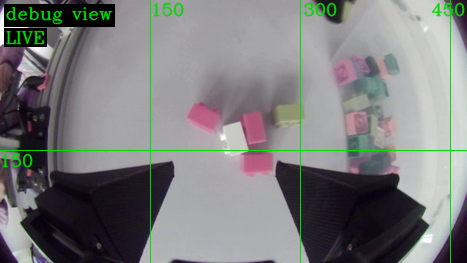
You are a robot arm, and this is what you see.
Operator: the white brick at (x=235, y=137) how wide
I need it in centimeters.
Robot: 2.3 centimetres
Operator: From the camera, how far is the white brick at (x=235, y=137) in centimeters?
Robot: 17.0 centimetres
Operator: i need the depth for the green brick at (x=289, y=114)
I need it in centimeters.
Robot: 17.6 centimetres
